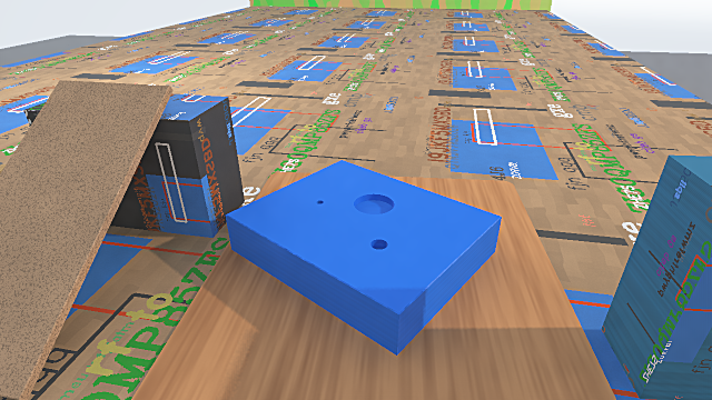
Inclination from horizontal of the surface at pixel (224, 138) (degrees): 90
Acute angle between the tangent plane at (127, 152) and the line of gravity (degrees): 57
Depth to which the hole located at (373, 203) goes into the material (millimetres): 5
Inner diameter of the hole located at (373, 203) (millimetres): 26
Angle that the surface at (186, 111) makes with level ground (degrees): 0
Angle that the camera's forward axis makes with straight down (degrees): 60
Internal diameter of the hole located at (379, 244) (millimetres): 10
